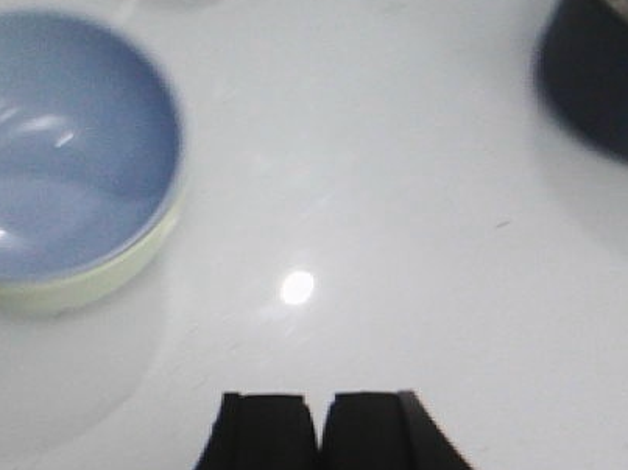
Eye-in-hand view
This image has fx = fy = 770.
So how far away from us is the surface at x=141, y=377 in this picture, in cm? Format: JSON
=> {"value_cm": 36.4}
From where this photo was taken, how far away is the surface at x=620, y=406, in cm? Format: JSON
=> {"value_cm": 38.1}
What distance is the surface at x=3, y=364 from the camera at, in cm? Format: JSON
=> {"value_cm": 36.1}
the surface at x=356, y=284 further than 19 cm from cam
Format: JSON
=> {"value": true}
